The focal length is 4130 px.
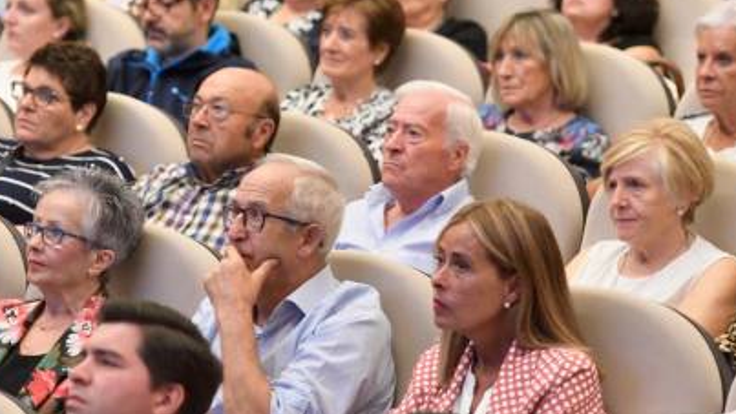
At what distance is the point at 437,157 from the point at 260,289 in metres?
1.16

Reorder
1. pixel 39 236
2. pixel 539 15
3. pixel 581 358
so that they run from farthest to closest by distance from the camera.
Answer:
pixel 539 15
pixel 39 236
pixel 581 358

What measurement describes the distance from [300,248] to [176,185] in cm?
167

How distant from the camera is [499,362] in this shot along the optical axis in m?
6.99

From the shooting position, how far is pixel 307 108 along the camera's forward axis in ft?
37.0

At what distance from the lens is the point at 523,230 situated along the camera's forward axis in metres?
6.96

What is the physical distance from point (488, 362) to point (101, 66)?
3169 millimetres

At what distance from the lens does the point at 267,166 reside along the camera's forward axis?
7952 mm

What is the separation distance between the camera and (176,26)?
11510mm

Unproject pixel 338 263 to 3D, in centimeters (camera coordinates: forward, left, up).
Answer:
(786, 6, -11)

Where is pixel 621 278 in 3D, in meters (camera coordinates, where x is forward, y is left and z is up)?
(8.14, -0.50, -0.14)

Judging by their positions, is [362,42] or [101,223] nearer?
[101,223]

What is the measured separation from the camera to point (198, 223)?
918 centimetres

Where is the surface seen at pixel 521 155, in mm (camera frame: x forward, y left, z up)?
(9111, -338, 113)

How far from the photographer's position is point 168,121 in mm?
10064

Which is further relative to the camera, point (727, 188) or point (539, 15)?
point (539, 15)

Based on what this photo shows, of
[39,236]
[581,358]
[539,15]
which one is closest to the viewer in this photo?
[581,358]

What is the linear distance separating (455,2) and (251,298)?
5439 mm

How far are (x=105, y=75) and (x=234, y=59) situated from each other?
124cm

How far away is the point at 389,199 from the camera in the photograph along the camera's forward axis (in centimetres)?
901

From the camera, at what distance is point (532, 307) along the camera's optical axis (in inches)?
271

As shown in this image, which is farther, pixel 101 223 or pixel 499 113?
pixel 499 113

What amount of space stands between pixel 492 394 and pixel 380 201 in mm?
2232
